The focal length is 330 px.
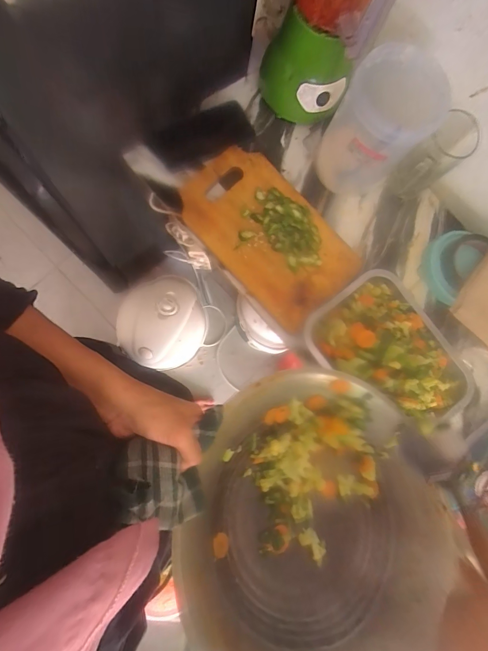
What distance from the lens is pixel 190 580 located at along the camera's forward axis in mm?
339

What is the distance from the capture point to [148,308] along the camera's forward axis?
3.219ft

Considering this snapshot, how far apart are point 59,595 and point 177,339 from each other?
0.838 meters

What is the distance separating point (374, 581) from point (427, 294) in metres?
0.433

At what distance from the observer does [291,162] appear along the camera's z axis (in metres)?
0.569

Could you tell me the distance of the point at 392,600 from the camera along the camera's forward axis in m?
0.421

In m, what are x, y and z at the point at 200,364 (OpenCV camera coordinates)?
(-0.160, 0.145, 1.237)

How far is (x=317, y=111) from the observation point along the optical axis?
1.765ft

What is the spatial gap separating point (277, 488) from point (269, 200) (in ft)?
1.405

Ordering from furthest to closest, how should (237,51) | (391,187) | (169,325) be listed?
(169,325) > (237,51) > (391,187)

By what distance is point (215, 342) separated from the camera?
4.083 ft

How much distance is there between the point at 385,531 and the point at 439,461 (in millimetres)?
133

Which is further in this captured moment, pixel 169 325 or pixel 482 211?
pixel 169 325

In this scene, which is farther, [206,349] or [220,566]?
[206,349]

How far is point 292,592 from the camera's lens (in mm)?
421

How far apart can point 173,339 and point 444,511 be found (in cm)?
73.2

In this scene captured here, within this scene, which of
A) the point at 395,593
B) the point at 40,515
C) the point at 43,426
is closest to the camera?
the point at 40,515

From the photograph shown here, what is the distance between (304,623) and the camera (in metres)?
0.402

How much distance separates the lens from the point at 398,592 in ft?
1.393

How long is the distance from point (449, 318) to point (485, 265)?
10.0 cm

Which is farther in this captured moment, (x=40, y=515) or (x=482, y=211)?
(x=482, y=211)

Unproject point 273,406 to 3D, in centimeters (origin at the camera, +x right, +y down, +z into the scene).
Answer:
(4.1, 11.1, 45.8)

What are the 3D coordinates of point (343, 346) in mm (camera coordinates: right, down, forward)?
(148, 31, 500)
